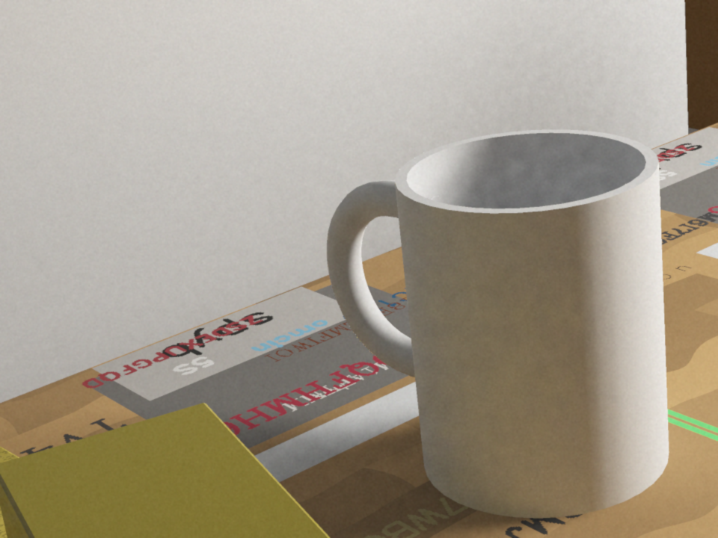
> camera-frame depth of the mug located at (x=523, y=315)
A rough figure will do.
35 cm
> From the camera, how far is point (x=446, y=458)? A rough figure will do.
38 cm
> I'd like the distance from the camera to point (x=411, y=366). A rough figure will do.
42 cm
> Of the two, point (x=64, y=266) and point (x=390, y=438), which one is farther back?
point (x=64, y=266)
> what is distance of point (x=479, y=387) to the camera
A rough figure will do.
36 cm
